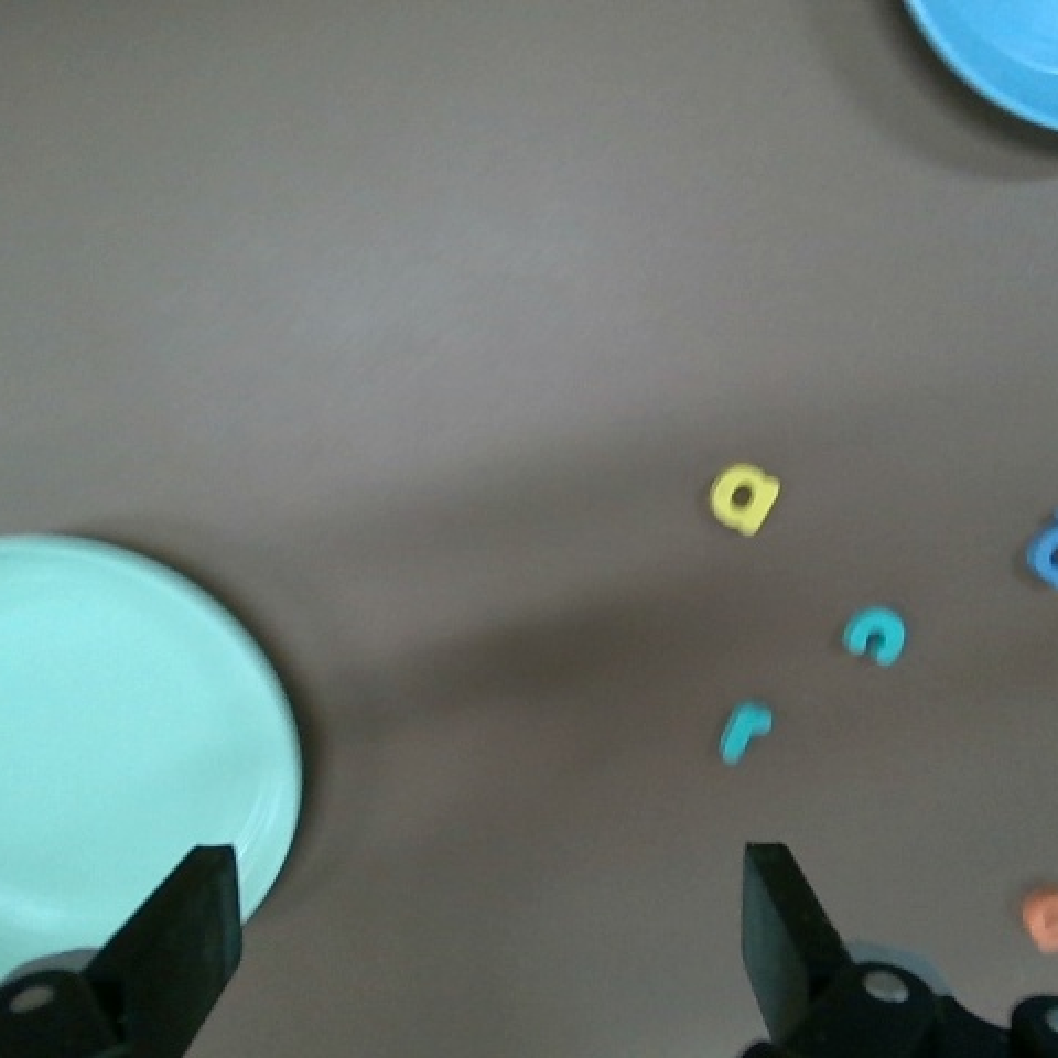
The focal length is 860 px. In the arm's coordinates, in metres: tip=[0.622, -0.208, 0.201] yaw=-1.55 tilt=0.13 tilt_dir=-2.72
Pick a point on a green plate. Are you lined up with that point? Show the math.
Green plate: pixel (58, 717)
Spot straight below the gripper: (497, 583)
Error right in the picture ≈ -0.187 m
Error up in the picture ≈ -0.049 m
Picture right, in the arm's axes = (cos(yaw), sin(yaw)) = (cos(-1.55), sin(-1.55)) = (0.021, -1.000)
Picture up, in the arm's axes = (-sin(yaw), cos(yaw)) = (1.000, 0.021)
Move = error right × picture right + error up × picture up = -0.187 × (0.021, -1.000) + (-0.049) × (1.000, 0.021) = (-0.053, 0.186) m
Goal = tip + move = (0.622, -0.208) + (-0.053, 0.186) = (0.569, -0.022) m
Length of the move = √((-0.053)² + 0.186²) = 0.193 m
Lined up (within 0.02 m)? 0.193 ≥ 0.02, so no
